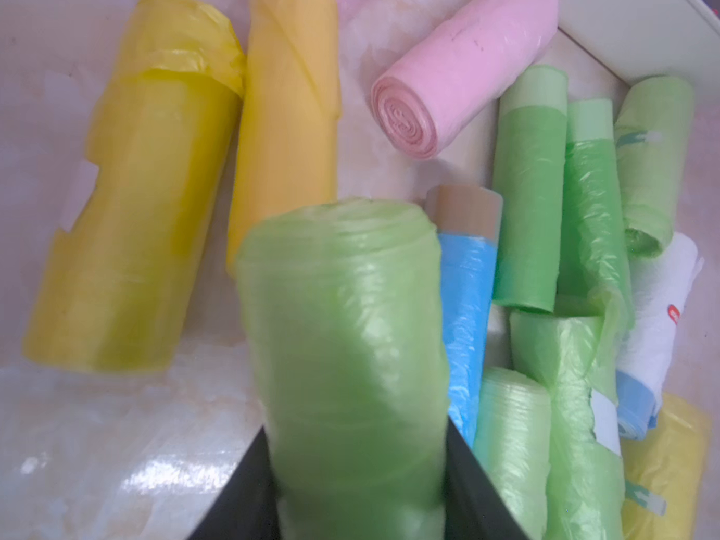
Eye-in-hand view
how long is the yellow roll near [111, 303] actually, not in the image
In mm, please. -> 133 mm
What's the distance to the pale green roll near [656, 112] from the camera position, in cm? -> 26.4 cm
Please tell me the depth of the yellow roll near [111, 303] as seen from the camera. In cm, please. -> 12.1 cm
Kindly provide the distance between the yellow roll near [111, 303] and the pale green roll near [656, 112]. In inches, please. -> 14.1 in
